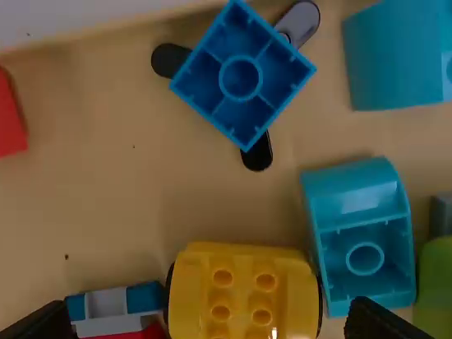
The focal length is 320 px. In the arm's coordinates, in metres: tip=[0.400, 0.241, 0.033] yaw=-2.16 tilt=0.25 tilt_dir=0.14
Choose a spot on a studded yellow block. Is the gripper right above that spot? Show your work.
Studded yellow block: at (245, 313)
Spot straight below the gripper: (221, 272)
Offset right in the image ≈ 0.010 m
Offset up in the image ≈ -0.015 m
Image right, in the arm's axes = (cos(yaw), sin(yaw)) = (cos(-2.16), sin(-2.16)) = (-0.556, -0.831)
Image up, in the arm's axes = (-sin(yaw), cos(yaw)) = (0.831, -0.556)
Move = offset right * image right + offset up * image up = 0.010 * (-0.556, -0.831) + (-0.015) * (0.831, -0.556) = (-0.018, 0.000) m
Target = tip + move = (0.400, 0.241) + (-0.018, 0.000) = (0.382, 0.241) m
Distance to move = sqrt((-0.018)^2 + 0.000^2) = 0.018 m
Lined up (within 0.02 m)? 0.018 < 0.02, so yes
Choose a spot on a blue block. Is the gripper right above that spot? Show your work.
Blue block: at (243, 73)
Spot straight below the gripper: (221, 272)
Offset right in the image ≈ 0.007 m
Offset up in the image ≈ 0.070 m
Image right, in the arm's axes = (cos(yaw), sin(yaw)) = (cos(-2.16), sin(-2.16)) = (-0.556, -0.831)
Image up, in the arm's axes = (-sin(yaw), cos(yaw)) = (0.831, -0.556)
Move = offset right * image right + offset up * image up = 0.007 * (-0.556, -0.831) + 0.070 * (0.831, -0.556) = (0.054, -0.045) m
Target = tip + move = (0.400, 0.241) + (0.054, -0.045) = (0.454, 0.196) m
Distance to move = sqrt(0.054^2 + (-0.045)^2) = 0.070 m
Lined up (within 0.02 m)? 0.070 >= 0.02, so no
